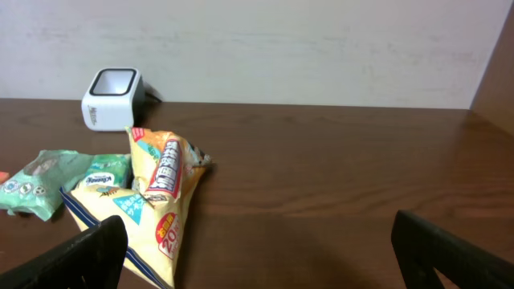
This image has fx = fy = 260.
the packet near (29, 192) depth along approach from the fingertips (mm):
167
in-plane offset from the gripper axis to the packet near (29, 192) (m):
0.25 left, 0.10 down
